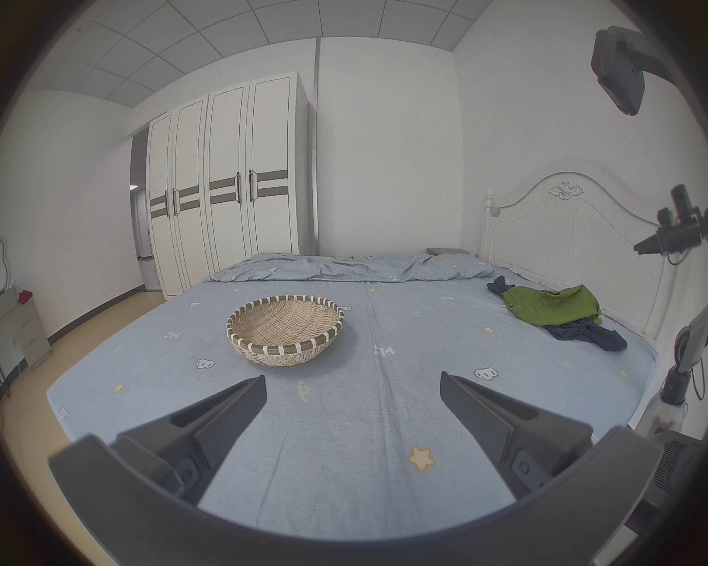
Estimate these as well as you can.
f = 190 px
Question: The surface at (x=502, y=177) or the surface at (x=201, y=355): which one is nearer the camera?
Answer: the surface at (x=201, y=355)

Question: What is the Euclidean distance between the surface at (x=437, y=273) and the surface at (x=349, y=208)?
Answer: 120.7 centimetres

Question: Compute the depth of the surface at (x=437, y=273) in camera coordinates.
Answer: 93.4 centimetres

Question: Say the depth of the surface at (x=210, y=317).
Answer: 54.7 centimetres

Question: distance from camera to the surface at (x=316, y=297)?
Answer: 53.8 centimetres

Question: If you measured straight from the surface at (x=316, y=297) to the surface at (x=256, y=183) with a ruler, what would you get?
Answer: 120.4 centimetres

